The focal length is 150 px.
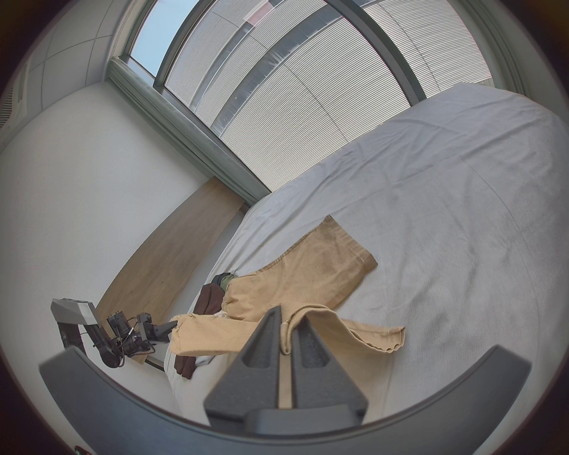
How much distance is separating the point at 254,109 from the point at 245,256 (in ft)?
3.483

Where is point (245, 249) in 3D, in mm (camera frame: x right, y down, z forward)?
(-205, 118, 801)

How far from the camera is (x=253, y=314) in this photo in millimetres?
374

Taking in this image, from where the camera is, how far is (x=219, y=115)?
1.070 meters

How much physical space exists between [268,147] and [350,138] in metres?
0.631

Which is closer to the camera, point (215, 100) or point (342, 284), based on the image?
point (342, 284)

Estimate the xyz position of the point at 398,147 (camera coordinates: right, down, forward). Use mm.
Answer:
(415, -290, 437)

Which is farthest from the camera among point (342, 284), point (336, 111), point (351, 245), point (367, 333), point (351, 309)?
point (336, 111)

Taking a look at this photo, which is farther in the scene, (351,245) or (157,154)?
(157,154)

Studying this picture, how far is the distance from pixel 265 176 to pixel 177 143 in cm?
91.5

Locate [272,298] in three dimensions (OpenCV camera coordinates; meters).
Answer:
(-0.030, 0.185, 0.380)

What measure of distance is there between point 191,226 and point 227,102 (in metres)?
1.028

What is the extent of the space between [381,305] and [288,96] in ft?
4.010

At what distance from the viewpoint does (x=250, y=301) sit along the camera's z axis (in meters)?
0.417

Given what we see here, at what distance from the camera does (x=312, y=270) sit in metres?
0.362

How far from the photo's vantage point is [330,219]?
1.431 ft

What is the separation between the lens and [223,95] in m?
0.945

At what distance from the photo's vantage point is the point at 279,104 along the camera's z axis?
0.909 metres

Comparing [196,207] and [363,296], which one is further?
[196,207]

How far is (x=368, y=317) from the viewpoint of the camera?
0.673 ft

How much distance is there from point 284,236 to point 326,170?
0.452m

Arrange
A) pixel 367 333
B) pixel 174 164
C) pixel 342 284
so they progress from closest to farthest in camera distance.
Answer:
pixel 367 333 → pixel 342 284 → pixel 174 164

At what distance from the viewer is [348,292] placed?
0.845ft
